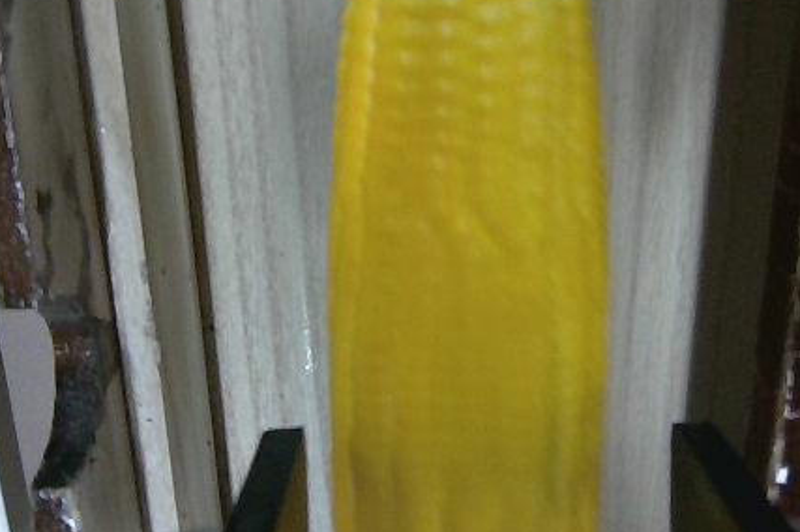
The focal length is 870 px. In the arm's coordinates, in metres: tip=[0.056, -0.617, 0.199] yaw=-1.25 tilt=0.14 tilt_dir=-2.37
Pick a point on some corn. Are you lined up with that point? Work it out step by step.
Corn: pixel (469, 263)
Going straight down, the gripper lands at: (484, 466)
Offset right in the image ~ -0.002 m
Offset up in the image ~ 0.041 m
Image right, in the arm's axes = (cos(yaw), sin(yaw)) = (cos(-1.25), sin(-1.25)) = (0.315, -0.949)
Image up, in the arm's axes = (-sin(yaw), cos(yaw)) = (0.949, 0.315)
Move = offset right * image right + offset up * image up = -0.002 * (0.315, -0.949) + 0.041 * (0.949, 0.315) = (0.038, 0.015) m
New position = tip + move = (0.056, -0.617) + (0.038, 0.015) = (0.094, -0.602) m
Distance to move = sqrt(0.038**2 + 0.015**2) = 0.041 m
Lined up (within 0.02 m)? 0.041 >= 0.02, so no
